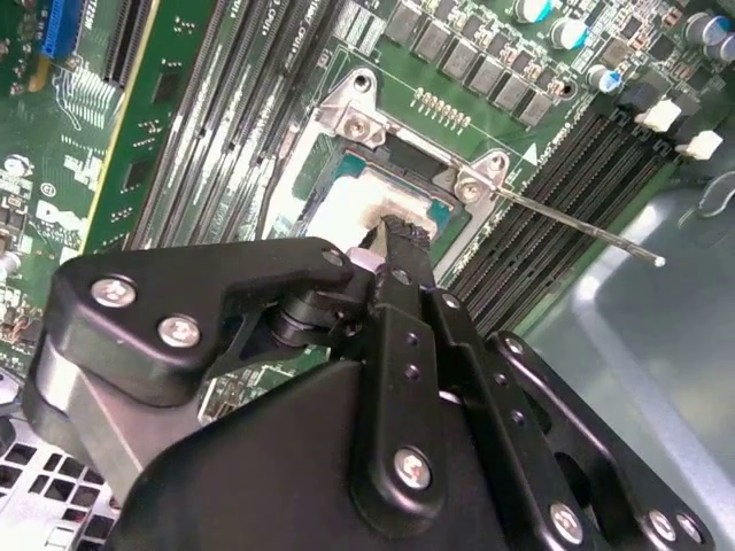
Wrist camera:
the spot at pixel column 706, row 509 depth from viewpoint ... 12.1 cm
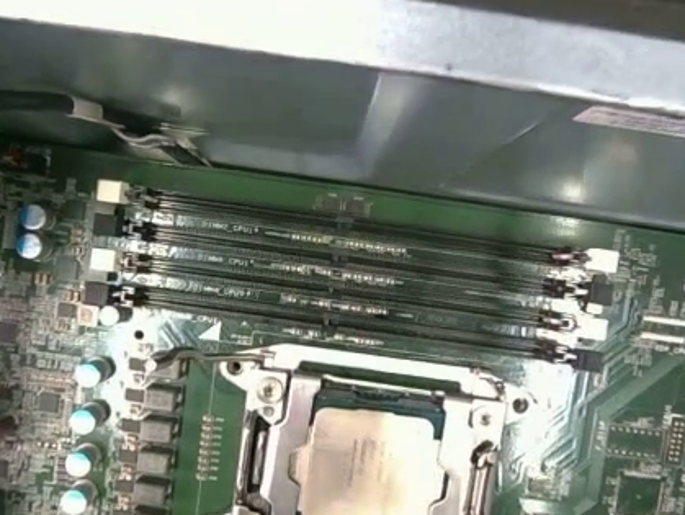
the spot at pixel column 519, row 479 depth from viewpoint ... 21.1 cm
